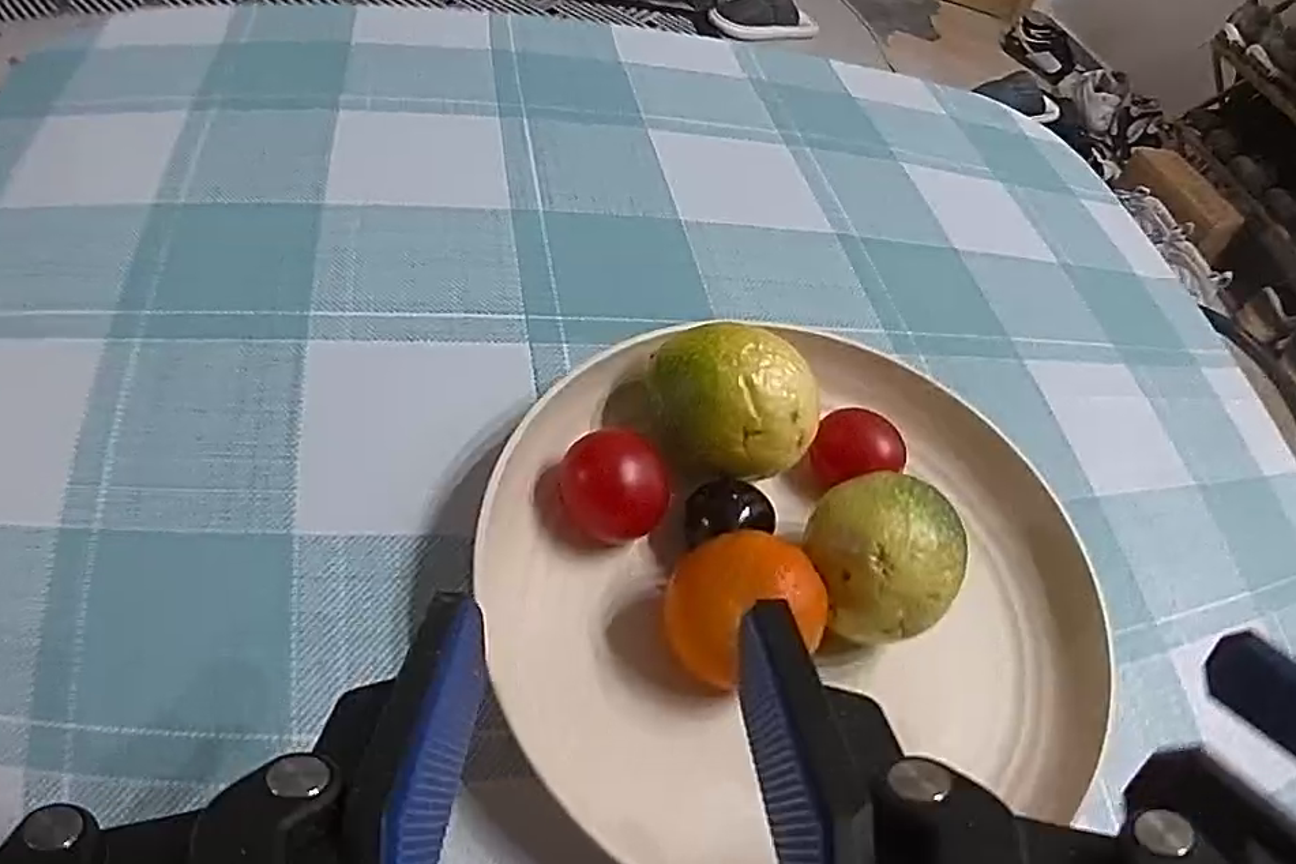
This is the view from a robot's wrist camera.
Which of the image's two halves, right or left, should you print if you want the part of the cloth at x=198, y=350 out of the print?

Right.

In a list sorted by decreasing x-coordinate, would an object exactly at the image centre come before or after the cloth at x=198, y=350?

Before.

